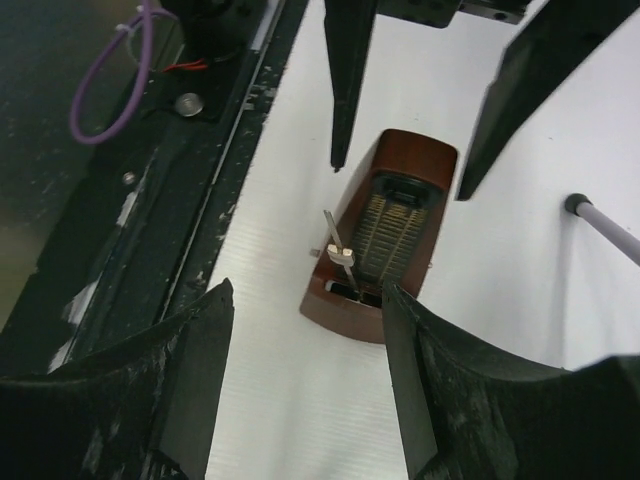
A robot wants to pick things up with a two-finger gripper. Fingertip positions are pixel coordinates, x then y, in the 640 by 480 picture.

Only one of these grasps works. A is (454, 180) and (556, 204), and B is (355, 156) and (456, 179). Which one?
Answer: B

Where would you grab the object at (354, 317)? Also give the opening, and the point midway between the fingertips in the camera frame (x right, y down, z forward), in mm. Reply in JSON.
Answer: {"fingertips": [[332, 198], [460, 222]], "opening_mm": 67, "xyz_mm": [38, -16, 202]}

